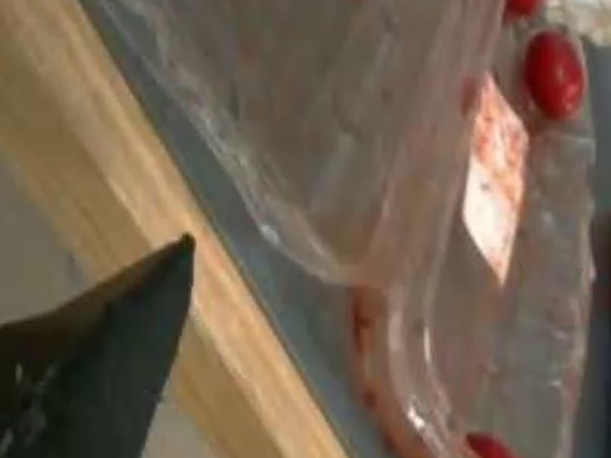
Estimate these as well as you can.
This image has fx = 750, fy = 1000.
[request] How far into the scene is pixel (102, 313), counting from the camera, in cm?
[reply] 10
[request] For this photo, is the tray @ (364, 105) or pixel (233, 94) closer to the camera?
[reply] pixel (233, 94)
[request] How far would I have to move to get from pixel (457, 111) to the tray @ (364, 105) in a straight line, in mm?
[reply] 26
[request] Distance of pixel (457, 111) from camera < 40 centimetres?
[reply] Yes
